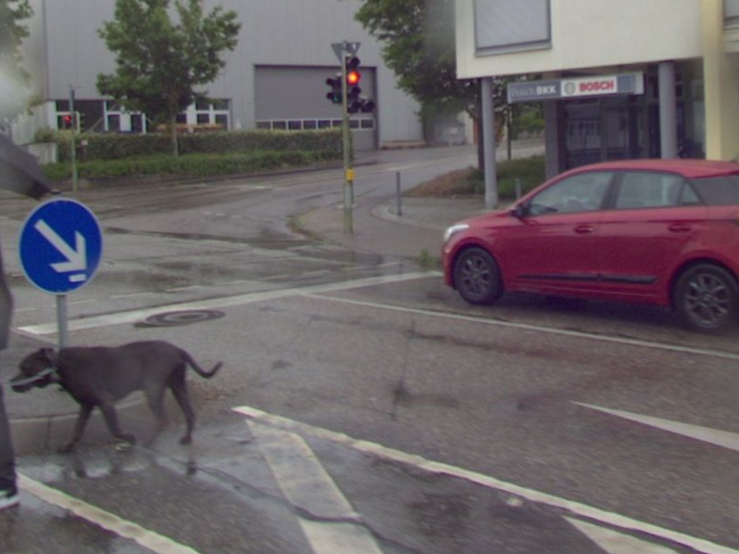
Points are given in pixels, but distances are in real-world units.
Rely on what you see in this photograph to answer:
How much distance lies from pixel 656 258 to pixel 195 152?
3514 centimetres

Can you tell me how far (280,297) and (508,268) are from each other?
9.36 feet

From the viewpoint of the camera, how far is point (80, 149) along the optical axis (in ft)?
128

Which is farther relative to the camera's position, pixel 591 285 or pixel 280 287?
pixel 280 287

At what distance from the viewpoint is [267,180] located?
3883 cm

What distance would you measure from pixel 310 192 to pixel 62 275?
17896 millimetres

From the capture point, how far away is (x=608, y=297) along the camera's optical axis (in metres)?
8.60

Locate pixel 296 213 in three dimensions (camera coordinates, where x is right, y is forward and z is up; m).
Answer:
(-1.98, 25.28, 1.71)

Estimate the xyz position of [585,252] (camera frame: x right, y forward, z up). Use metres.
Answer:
(2.02, 8.68, 0.23)

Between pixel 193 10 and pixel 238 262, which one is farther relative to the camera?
pixel 193 10

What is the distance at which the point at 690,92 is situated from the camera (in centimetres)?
1734

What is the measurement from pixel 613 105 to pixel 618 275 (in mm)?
14535

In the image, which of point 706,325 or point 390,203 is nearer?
point 706,325

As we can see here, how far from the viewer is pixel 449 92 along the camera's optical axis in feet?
79.1

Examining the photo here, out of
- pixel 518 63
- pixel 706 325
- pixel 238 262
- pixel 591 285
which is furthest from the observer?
pixel 518 63

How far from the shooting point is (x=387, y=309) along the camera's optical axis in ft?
32.5

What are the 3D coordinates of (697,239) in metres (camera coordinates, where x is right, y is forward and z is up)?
(2.79, 7.89, 0.32)

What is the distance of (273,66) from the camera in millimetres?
52491

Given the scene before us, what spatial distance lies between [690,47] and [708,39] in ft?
1.61

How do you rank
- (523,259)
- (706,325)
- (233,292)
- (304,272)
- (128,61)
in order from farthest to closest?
1. (128,61)
2. (304,272)
3. (233,292)
4. (523,259)
5. (706,325)

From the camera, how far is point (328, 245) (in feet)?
56.7

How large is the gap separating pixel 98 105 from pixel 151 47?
38.1 feet

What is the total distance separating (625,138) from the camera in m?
21.9
